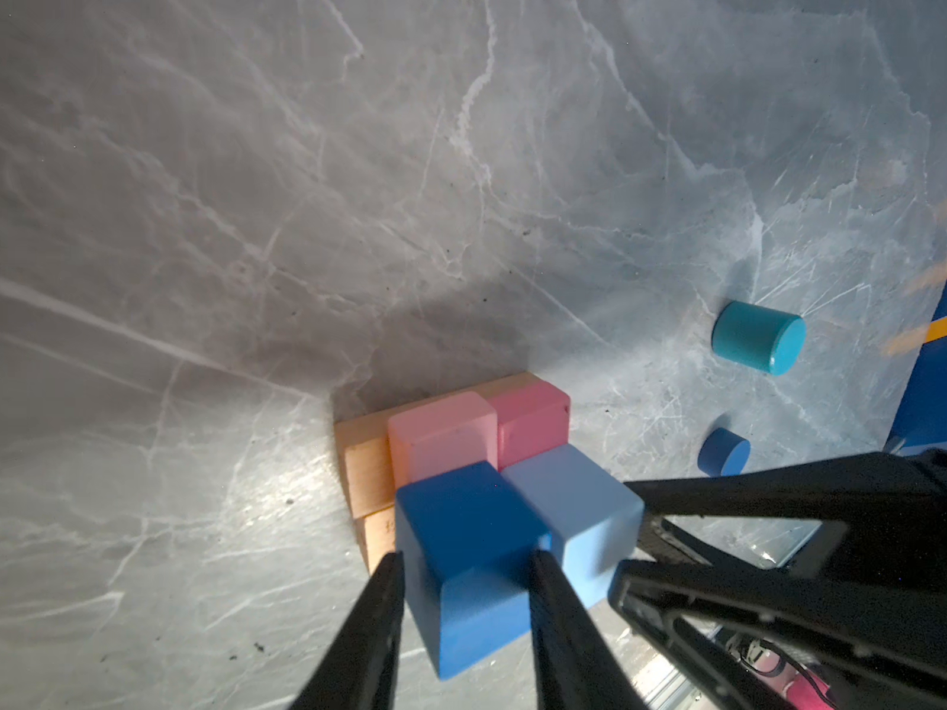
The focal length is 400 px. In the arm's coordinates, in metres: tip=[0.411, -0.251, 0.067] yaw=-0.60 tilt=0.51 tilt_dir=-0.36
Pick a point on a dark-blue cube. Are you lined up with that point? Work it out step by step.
Dark-blue cube: pixel (460, 522)
Going straight down, the gripper lands at: (463, 578)
Gap right in the picture ≈ 0.002 m
Gap up in the picture ≈ 0.009 m
Picture right, in the arm's axes = (cos(yaw), sin(yaw)) = (cos(-0.60), sin(-0.60)) = (0.825, -0.565)
Picture up, in the arm's axes = (-sin(yaw), cos(yaw)) = (0.565, 0.825)
Move = gap right · picture right + gap up · picture up = 0.002 · (0.825, -0.565) + 0.009 · (0.565, 0.825) = (0.007, 0.006) m
New position = tip + move = (0.411, -0.251) + (0.007, 0.006) = (0.418, -0.245) m
Distance to move = √(0.007² + 0.006²) = 0.009 m
Lined up (within 0.02 m)? 0.009 < 0.02, so yes
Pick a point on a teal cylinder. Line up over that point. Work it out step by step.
Teal cylinder: pixel (759, 335)
Going straight down, the gripper lands at: (463, 578)
Gap right in the picture ≈ 0.185 m
Gap up in the picture ≈ 0.018 m
Picture right, in the arm's axes = (cos(yaw), sin(yaw)) = (cos(-0.60), sin(-0.60)) = (0.825, -0.565)
Picture up, in the arm's axes = (-sin(yaw), cos(yaw)) = (0.565, 0.825)
Move = gap right · picture right + gap up · picture up = 0.185 · (0.825, -0.565) + 0.018 · (0.565, 0.825) = (0.163, -0.090) m
New position = tip + move = (0.411, -0.251) + (0.163, -0.090) = (0.574, -0.341) m
Distance to move = √(0.163² + (-0.090)²) = 0.186 m
Already lined up (within 0.02 m)? 0.186 ≥ 0.02, so no
